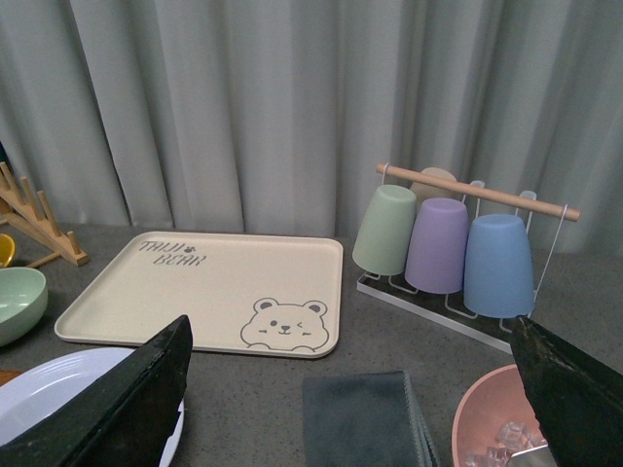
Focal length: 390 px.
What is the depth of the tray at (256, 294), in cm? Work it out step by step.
True size ≈ 38.2 cm
Edges: (89, 285), (340, 299)
Size in the image = √((340 - 89)² + (299 - 285)²) = 251 px
Depth = focal length · true size / size in the image = 390 · 38.2 / 251 = 59.4 cm
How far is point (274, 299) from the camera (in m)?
0.568
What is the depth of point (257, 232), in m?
0.749
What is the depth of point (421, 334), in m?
0.507
